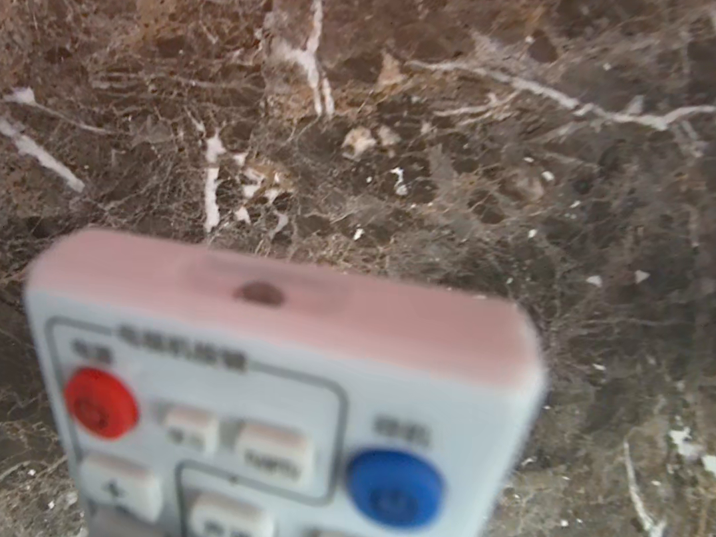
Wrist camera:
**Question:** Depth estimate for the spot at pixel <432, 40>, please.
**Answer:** Approx. 23.7cm.

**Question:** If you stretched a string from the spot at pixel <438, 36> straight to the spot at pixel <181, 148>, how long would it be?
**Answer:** Approx. 13.6cm.

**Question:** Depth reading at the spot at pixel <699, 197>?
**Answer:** Approx. 29.4cm.

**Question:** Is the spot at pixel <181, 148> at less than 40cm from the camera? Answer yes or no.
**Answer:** Yes.

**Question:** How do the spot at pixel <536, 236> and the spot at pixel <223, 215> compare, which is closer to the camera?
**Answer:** The spot at pixel <223, 215>.

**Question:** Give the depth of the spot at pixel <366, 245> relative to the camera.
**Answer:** Approx. 21.3cm.

